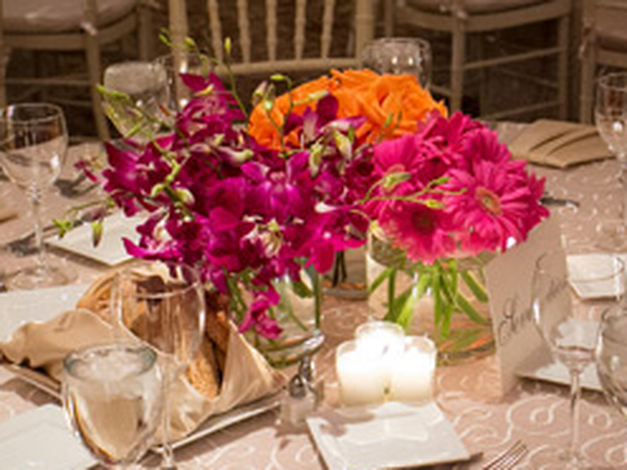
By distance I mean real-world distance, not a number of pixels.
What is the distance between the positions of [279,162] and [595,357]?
14.5 inches

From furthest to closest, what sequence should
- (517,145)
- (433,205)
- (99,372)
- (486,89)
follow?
(486,89), (517,145), (433,205), (99,372)

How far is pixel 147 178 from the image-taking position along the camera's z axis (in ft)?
4.88

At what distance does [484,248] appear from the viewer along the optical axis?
1553 mm

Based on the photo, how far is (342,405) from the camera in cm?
155

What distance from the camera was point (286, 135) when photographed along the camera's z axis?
1.53 metres

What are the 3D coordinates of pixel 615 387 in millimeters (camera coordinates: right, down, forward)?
(275, 139, 1311)

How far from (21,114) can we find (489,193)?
70 cm

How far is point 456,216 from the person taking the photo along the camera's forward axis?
5.00 feet

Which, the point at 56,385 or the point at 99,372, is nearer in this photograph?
the point at 99,372

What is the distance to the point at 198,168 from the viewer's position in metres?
1.46

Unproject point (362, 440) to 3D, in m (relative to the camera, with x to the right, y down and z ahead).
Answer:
(0.05, 0.21, 1.47)

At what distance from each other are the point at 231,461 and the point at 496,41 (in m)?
3.61

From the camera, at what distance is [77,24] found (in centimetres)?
437

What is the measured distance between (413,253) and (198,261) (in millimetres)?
231

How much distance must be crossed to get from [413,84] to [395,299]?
25cm

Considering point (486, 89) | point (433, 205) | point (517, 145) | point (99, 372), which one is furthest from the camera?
point (486, 89)

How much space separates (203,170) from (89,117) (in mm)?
3731

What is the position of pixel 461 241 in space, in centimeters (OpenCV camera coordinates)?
(16, 1, 154)

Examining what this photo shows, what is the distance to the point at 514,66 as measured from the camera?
4.82 m

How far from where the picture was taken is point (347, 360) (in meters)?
1.55

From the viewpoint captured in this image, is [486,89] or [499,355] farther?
[486,89]
